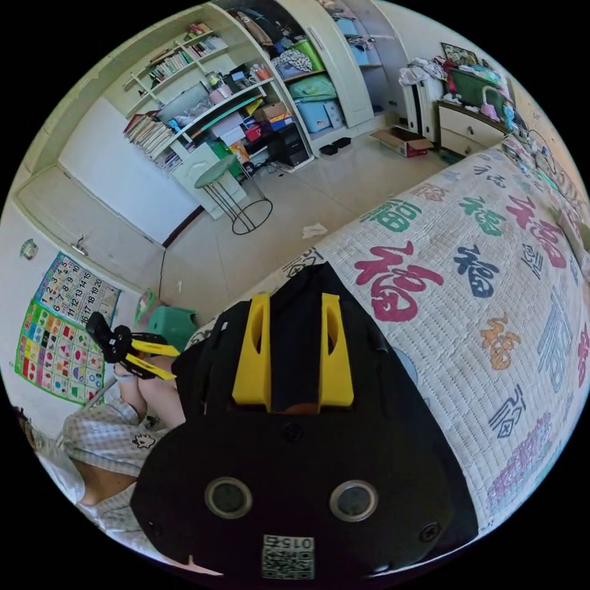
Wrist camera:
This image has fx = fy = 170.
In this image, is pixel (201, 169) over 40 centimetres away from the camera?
Yes.

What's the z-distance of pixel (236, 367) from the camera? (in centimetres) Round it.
Approximately 7 centimetres.

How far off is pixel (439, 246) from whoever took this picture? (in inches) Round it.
Approximately 8 inches.

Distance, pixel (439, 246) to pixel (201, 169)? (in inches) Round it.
Approximately 67 inches.

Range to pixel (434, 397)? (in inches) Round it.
Approximately 6 inches.

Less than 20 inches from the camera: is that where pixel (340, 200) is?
No.

